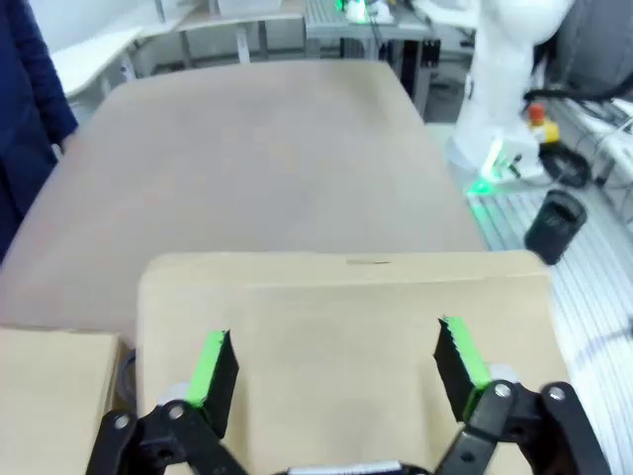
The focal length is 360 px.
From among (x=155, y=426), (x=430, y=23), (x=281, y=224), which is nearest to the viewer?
(x=155, y=426)

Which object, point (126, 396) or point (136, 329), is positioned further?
point (136, 329)

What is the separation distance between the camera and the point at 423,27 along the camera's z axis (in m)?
1.45

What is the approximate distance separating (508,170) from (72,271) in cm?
73.3

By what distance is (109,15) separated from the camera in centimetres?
228.1

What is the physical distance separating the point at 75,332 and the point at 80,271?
0.17m

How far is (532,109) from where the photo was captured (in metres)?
0.67

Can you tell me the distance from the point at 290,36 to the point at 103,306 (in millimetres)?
2525

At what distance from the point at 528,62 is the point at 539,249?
1.045ft

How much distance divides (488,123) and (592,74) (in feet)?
8.98

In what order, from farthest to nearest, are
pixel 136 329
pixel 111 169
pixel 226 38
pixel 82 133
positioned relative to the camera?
1. pixel 226 38
2. pixel 82 133
3. pixel 111 169
4. pixel 136 329

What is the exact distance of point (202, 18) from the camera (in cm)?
157.2

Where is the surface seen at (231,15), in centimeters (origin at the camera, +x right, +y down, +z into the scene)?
(-44.8, -120.7, 160.5)

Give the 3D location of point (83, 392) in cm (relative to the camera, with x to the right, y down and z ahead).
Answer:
(-14.2, 9.1, 17.3)

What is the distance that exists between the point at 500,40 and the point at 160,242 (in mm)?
566

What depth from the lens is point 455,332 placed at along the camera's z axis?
113 millimetres

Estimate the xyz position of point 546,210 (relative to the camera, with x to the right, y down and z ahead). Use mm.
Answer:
(367, -52, 489)

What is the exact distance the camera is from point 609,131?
2.074ft

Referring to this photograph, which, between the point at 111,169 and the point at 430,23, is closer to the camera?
the point at 111,169

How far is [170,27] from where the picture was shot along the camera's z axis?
4.816 ft

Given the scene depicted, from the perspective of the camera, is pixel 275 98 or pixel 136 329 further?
pixel 275 98

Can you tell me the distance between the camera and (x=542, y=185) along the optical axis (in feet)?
2.10

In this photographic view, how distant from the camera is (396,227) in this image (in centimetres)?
38.2
